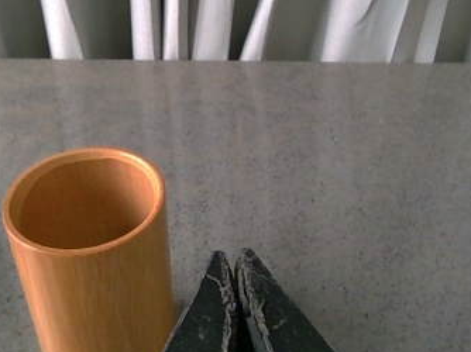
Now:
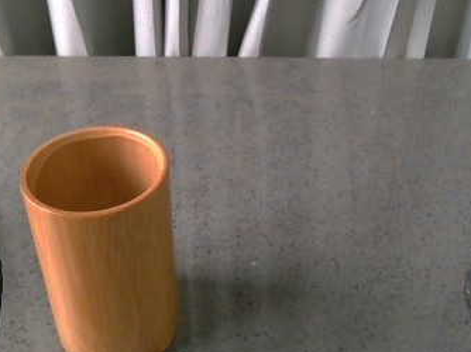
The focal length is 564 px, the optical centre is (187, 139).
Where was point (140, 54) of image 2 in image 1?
[137, 57]
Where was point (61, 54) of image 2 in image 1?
[55, 56]
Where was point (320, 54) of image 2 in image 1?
[326, 58]
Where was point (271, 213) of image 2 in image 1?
[275, 232]
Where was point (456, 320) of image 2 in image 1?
out of view
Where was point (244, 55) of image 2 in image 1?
[246, 59]
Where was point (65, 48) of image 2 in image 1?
[60, 50]
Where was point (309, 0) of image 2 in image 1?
[314, 2]
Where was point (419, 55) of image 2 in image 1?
[429, 59]
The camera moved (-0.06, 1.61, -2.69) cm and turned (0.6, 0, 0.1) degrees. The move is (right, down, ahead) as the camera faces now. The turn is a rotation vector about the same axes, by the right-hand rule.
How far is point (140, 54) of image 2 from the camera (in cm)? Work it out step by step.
In image 1: (137, 57)
Lens distortion: small
With the camera's turn undone = (137, 57) rotated by (-0.6, 0, -0.1) degrees = (137, 63)
Shift in y = 63 − 54 = 9 px, too small to triangulate
Depth by eye ≈ 71.9 cm
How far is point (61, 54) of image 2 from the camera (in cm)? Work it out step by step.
In image 1: (55, 56)
Lens distortion: small
With the camera's turn undone = (55, 56) rotated by (-0.6, 0, -0.1) degrees = (55, 62)
Shift in y = 62 − 54 = 8 px, too small to triangulate
Depth by eye ≈ 72.6 cm
